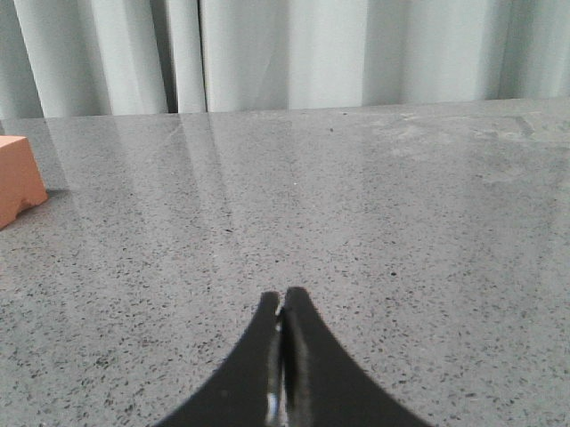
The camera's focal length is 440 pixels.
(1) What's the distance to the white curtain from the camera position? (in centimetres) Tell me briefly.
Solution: It's 64.8 cm away.
